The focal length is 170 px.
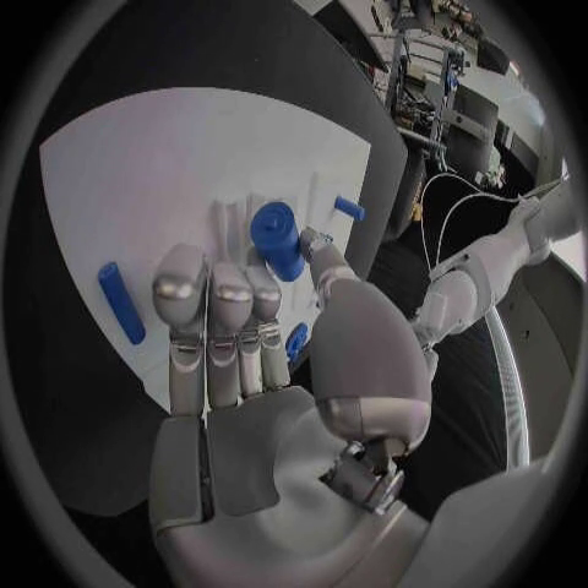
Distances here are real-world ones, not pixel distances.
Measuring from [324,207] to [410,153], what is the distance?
132.1 cm

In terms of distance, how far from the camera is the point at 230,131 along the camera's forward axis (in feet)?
0.294

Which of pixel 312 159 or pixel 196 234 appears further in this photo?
pixel 312 159

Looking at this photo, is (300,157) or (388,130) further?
(388,130)

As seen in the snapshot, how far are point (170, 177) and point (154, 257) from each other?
45 mm

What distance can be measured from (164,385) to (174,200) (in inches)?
5.97

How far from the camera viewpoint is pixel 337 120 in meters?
0.151

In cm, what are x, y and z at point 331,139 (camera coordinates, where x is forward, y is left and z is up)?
(15.7, -5.0, 14.4)

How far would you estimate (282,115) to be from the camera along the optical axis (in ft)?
0.353

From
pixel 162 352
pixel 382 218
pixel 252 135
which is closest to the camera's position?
pixel 252 135

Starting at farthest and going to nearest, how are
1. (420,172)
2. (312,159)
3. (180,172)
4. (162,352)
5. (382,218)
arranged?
(420,172) > (382,218) > (312,159) > (162,352) > (180,172)

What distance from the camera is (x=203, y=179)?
0.306ft

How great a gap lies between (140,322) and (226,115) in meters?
0.130

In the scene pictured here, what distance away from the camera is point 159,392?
13.7 centimetres

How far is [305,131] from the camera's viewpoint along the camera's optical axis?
0.427 ft

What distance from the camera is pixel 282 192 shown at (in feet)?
0.483

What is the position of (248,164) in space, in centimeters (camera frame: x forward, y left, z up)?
(11.1, 3.1, 7.9)

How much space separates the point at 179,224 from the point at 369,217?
1.368 ft

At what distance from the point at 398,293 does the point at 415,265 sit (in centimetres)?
104.1

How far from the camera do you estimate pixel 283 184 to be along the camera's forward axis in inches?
5.65

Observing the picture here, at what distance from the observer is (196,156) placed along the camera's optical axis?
83 mm

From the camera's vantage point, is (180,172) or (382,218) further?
(382,218)

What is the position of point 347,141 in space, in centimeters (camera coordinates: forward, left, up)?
(17.8, -7.9, 16.3)
